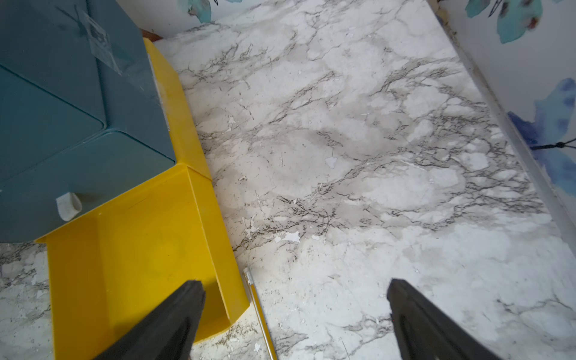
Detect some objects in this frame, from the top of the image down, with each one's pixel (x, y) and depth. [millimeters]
yellow plastic bin: [111, 265]; 280 mm
yellow pencil: [248, 278]; 248 mm

